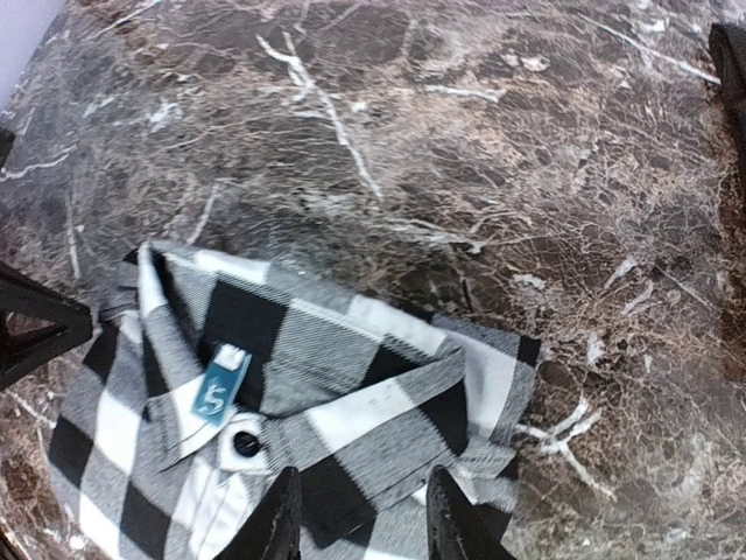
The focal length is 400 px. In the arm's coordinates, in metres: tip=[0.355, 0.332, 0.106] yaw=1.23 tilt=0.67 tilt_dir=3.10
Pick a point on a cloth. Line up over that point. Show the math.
Cloth: pixel (364, 396)
Going straight down, the gripper lands at: (396, 441)
Offset right in the image ~ -0.013 m
Offset up in the image ~ 0.018 m
Image right, in the arm's axes = (cos(yaw), sin(yaw)) = (cos(1.23), sin(1.23)) = (0.334, 0.942)
Image up, in the arm's axes = (-sin(yaw), cos(yaw)) = (-0.942, 0.334)
Move = offset right * image right + offset up * image up = -0.013 * (0.334, 0.942) + 0.018 * (-0.942, 0.334) = (-0.021, -0.006) m
Goal = tip + move = (0.355, 0.332) + (-0.021, -0.006) = (0.334, 0.326) m
Length of the move = sqrt((-0.021)**2 + (-0.006)**2) = 0.022 m
Lined up before moving (within 0.02 m)? 0.022 >= 0.02, so no
